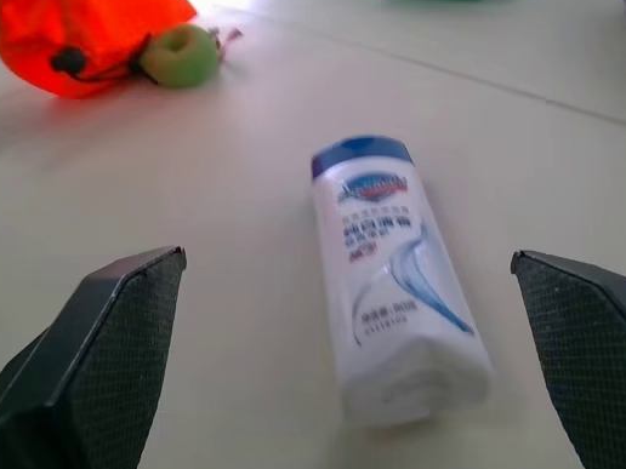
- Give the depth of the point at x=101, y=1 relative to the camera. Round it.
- 0.31 m.
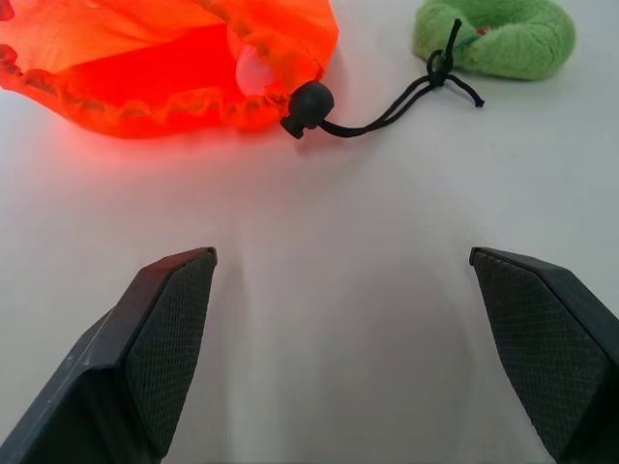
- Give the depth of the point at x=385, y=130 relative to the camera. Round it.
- 0.16 m.
